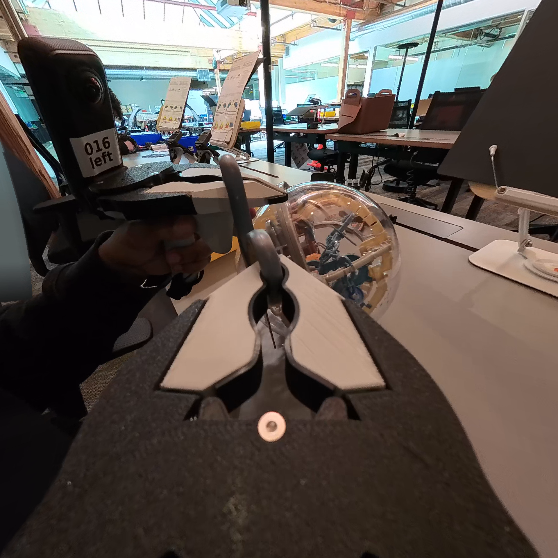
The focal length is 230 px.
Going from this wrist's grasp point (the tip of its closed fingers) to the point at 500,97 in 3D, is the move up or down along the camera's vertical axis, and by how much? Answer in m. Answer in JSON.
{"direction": "up", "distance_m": 0.306}

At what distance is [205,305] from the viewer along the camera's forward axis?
9.3cm

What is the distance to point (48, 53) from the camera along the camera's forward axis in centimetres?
14.0

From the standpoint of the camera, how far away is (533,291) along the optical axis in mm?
395

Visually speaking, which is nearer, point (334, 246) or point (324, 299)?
point (324, 299)

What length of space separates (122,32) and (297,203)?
7.31 meters

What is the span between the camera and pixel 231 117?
3.990 feet

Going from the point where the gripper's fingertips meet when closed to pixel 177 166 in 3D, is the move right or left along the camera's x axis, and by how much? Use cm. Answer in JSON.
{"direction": "left", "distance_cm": 9.7}

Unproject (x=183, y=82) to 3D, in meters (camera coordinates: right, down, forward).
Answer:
(-0.838, -1.722, 2.048)

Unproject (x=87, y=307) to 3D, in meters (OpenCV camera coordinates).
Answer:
(-0.235, 0.035, 0.287)

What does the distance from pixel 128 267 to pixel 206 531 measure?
0.851 ft

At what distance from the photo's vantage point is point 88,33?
14.827 ft

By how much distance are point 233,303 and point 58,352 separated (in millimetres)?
360

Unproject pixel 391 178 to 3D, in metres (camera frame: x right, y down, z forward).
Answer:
(1.739, -1.542, 3.606)

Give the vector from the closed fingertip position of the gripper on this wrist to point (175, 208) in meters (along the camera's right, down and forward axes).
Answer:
(-0.074, -0.036, 0.014)

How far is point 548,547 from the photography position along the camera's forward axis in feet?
0.56

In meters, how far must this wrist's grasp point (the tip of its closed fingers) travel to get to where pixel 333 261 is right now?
0.07

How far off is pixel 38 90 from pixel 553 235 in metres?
2.59

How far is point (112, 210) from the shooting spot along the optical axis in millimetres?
176

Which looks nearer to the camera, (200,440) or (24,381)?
(200,440)

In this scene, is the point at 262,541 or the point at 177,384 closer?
the point at 262,541

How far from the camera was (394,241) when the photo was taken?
0.729 feet

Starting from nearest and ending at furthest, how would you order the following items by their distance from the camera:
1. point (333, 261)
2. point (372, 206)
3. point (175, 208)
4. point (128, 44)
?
point (175, 208)
point (333, 261)
point (372, 206)
point (128, 44)

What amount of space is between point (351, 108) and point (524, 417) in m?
2.48

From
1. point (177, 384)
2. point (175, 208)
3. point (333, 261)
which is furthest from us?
point (333, 261)

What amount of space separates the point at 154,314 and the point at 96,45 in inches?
283.41

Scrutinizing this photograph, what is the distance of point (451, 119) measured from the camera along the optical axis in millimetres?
2069
